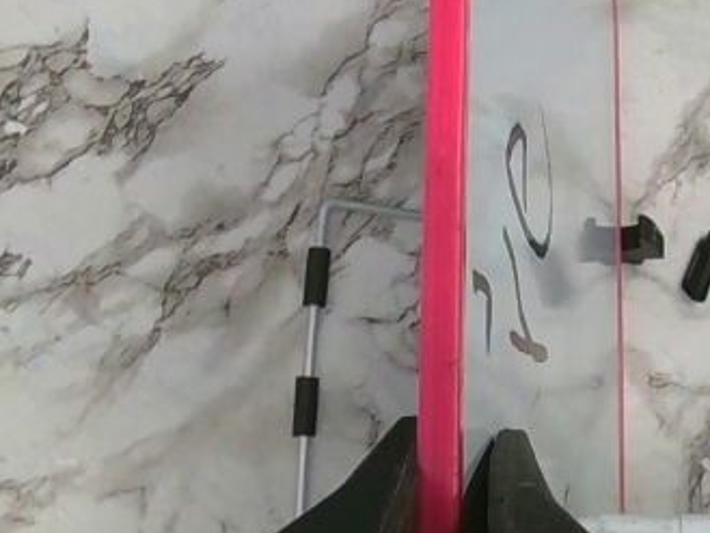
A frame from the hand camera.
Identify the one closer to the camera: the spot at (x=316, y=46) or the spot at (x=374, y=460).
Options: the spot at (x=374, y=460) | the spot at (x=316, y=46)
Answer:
the spot at (x=374, y=460)
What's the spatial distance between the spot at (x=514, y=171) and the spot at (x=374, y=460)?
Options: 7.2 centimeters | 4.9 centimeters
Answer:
7.2 centimeters
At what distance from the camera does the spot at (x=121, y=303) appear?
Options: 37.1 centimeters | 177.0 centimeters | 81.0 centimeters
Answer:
37.1 centimeters
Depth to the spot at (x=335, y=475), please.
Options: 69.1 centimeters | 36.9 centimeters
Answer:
36.9 centimeters
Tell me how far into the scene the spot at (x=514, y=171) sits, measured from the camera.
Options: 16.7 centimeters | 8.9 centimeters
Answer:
16.7 centimeters
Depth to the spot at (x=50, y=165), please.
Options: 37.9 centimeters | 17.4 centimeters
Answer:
37.9 centimeters
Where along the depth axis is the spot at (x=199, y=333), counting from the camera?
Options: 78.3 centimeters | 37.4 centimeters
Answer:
37.4 centimeters
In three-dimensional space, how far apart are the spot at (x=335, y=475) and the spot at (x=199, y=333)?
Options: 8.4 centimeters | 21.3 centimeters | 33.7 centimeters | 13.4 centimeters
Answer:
8.4 centimeters
